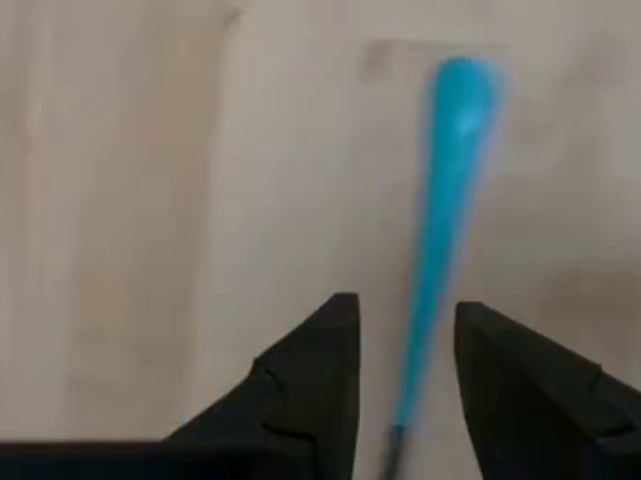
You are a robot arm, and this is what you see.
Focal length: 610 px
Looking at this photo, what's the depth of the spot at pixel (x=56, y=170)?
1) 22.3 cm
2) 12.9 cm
1)
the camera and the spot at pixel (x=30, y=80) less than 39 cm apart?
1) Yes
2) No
1)
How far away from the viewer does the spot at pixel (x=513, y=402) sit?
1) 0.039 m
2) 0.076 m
2)
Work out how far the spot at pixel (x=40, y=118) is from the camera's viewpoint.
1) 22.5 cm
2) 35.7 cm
1)
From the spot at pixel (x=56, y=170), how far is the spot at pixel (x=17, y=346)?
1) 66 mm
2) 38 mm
1)
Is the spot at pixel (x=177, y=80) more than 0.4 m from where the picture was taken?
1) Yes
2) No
2)
